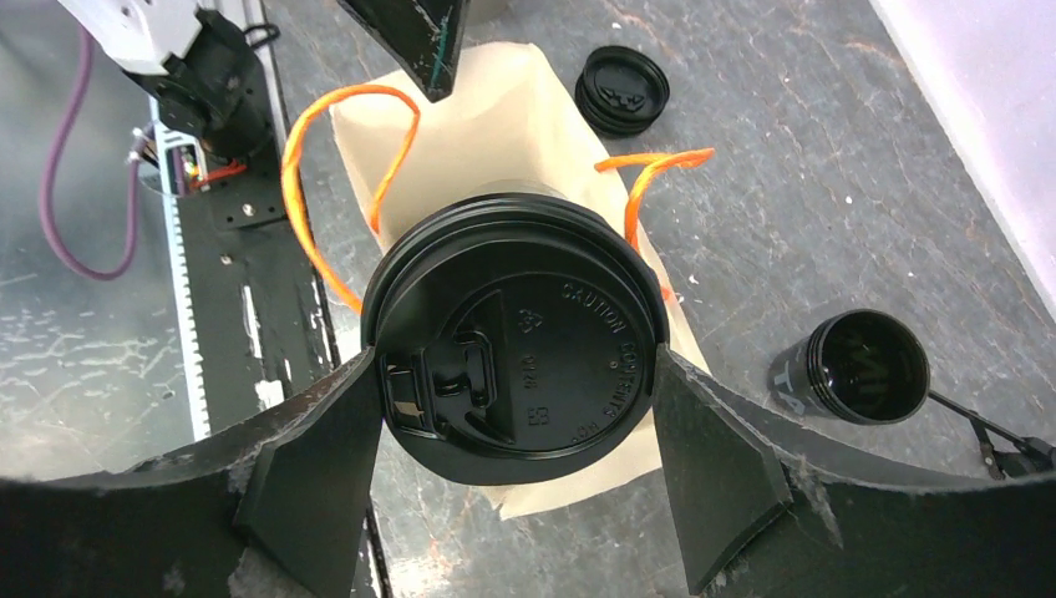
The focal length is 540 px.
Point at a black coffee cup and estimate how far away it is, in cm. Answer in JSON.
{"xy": [852, 374], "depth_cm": 46.9}
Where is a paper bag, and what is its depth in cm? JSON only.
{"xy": [507, 131], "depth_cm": 32.2}
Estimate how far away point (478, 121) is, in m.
0.309
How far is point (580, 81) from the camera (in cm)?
55.3
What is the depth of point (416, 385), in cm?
14.4
